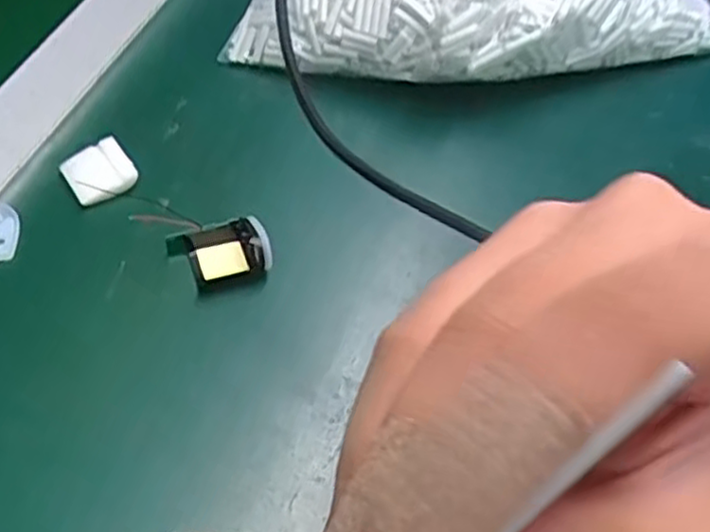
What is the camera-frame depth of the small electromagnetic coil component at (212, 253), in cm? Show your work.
Edge pixels: (169, 255), (265, 230)
Physical size across the line of sight: about 5.4 cm
Size in the image = sqrt((265 - 169)^2 + (255 - 230)^2) = 99 px
Focal length: about 710 px
Depth = focal length * physical size / size in the image = 710 * 5.4 / 99 = 38.7 cm
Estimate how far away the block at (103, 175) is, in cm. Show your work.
Edge pixels: (71, 192), (128, 156)
Physical size across the line of sight: about 3.9 cm
Size in the image = sqrt((128 - 71)^2 + (192 - 156)^2) = 67 px
Depth = focal length * physical size / size in the image = 710 * 3.9 / 67 = 41.3 cm
